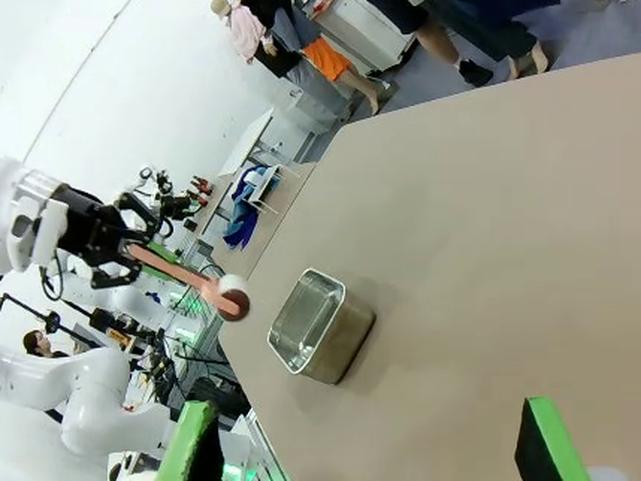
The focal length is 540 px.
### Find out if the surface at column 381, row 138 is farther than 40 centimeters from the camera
yes

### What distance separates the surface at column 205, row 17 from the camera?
~442.9 centimeters

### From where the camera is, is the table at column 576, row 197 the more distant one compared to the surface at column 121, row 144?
no

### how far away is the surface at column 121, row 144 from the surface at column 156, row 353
~231.2 centimeters

